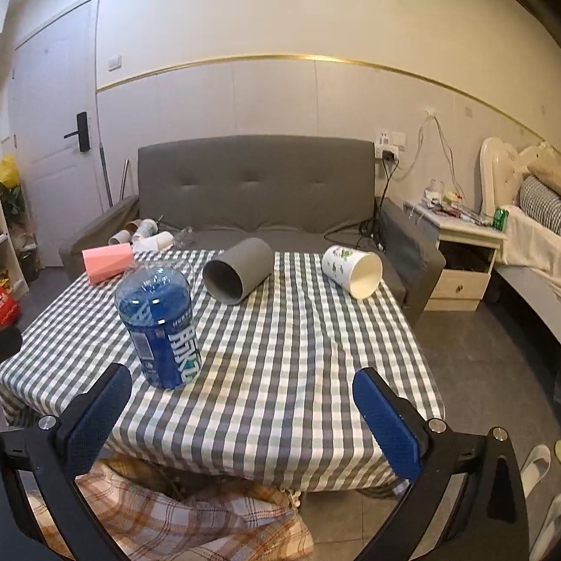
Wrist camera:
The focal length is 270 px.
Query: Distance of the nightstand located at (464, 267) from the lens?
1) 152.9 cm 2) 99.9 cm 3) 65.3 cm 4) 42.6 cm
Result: 2
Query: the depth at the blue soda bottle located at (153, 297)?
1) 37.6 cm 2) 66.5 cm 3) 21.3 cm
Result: 3
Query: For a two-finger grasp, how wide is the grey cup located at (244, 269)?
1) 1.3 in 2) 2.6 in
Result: 2
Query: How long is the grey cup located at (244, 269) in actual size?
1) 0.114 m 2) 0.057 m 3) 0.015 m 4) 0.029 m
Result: 1
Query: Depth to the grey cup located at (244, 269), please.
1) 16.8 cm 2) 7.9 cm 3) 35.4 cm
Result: 3
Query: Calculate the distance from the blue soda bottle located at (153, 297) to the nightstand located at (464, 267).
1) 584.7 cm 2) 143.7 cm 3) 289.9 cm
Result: 2
